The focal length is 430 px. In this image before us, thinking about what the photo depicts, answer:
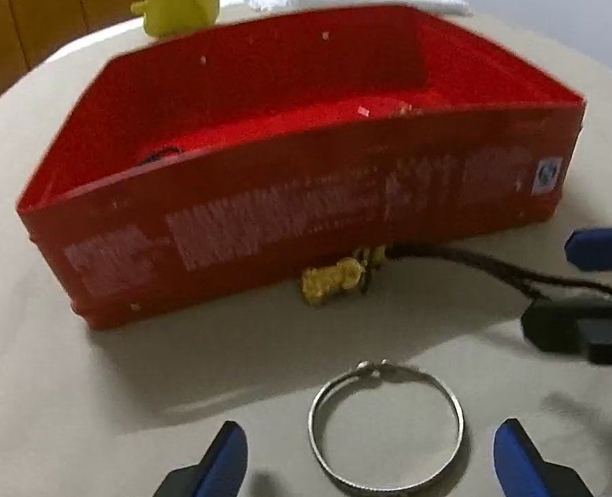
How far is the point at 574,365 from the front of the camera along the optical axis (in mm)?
131

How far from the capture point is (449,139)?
15.4 cm

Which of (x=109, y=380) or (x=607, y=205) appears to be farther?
(x=607, y=205)

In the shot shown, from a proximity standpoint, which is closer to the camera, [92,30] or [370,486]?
[370,486]

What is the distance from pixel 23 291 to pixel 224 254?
13.4cm

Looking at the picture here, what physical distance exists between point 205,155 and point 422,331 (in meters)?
0.100

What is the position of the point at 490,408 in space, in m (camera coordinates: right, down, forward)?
(0.061, 0.053, 0.125)

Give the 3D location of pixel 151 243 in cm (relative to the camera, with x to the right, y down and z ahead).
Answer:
(-5.9, -0.3, 15.4)

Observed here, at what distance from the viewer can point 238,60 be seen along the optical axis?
32.4cm

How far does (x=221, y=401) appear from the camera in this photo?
14.1 centimetres

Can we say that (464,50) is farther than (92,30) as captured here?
No

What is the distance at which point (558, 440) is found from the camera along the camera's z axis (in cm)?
11.1

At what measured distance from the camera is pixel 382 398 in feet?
0.438

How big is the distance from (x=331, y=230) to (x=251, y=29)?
0.229 m

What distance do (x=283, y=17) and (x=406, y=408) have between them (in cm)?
30.6

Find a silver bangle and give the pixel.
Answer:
(387, 437)

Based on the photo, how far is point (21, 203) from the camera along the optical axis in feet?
0.462

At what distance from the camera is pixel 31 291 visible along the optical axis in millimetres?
200
